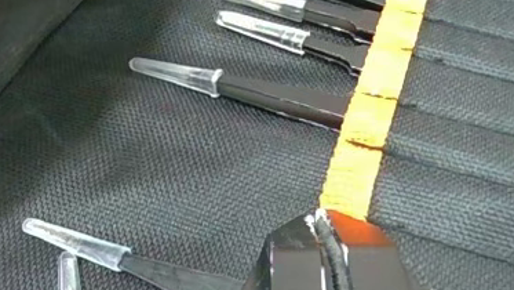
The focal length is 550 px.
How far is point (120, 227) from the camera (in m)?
0.10
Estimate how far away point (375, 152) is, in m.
0.11
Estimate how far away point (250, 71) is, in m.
0.13
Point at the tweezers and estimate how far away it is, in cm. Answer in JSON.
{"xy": [299, 104], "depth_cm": 11.9}
